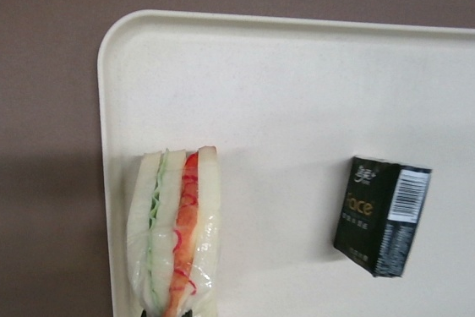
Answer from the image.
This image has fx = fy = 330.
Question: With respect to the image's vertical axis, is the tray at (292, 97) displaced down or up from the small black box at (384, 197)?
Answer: up

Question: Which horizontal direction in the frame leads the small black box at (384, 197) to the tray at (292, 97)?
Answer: left

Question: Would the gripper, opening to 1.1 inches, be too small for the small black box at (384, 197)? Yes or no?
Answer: Yes.

